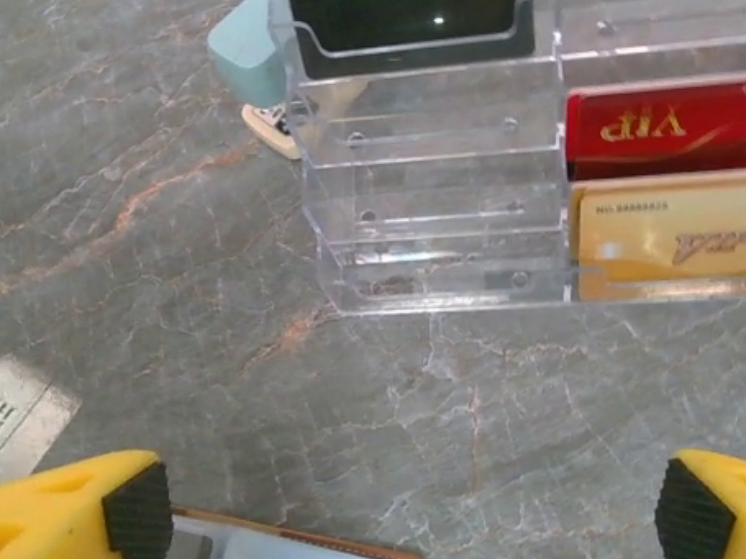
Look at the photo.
Question: To bring the light blue block seen at column 245, row 45 to the middle of the view, should the viewport pan left or right?
Answer: left

Question: After turning the printed photo 360 degrees, which side of the red card seen at column 700, row 122 is the light blue block seen at column 245, row 45 on, left or right?
Answer: left

